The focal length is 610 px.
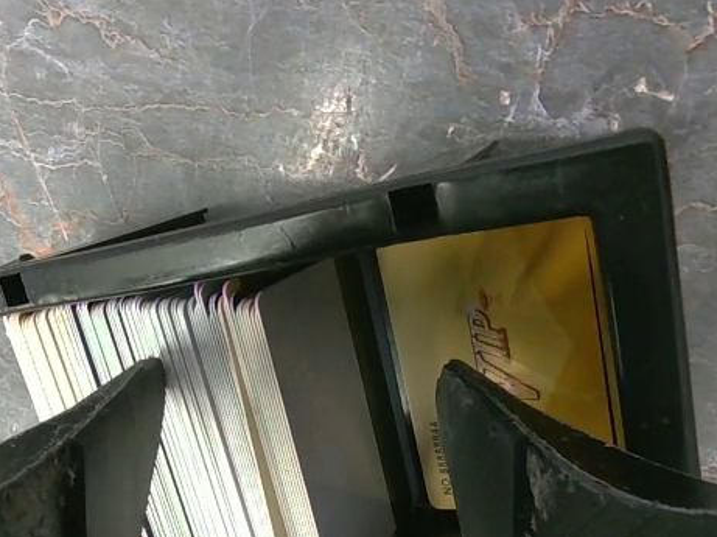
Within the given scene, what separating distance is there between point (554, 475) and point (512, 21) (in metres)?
0.119

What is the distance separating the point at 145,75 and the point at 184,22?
2.1 centimetres

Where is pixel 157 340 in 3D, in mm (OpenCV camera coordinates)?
(-49, 18, 146)

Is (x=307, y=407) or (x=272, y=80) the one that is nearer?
(x=307, y=407)

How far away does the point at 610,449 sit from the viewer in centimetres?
9.2

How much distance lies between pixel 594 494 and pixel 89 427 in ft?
0.249

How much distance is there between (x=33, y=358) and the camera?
16.0 centimetres

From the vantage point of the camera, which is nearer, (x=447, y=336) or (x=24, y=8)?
(x=447, y=336)

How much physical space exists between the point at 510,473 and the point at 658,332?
31mm

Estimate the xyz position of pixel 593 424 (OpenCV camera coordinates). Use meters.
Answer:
(0.063, 0.042, 0.168)

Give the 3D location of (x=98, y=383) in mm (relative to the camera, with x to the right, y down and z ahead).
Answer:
(-69, 31, 155)

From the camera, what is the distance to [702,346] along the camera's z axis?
0.541 ft

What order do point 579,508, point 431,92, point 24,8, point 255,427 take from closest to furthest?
1. point 579,508
2. point 255,427
3. point 431,92
4. point 24,8

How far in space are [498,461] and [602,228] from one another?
42 millimetres

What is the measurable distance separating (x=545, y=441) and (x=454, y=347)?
81 millimetres

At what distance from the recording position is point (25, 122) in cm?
21.0

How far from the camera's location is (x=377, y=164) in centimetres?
17.8

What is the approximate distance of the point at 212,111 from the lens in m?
0.188

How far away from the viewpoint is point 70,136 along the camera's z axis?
0.675 ft

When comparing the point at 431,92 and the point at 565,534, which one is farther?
the point at 431,92

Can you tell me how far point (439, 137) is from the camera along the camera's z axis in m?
0.171

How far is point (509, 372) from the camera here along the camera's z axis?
0.565ft

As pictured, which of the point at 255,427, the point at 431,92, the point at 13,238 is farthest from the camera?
the point at 13,238
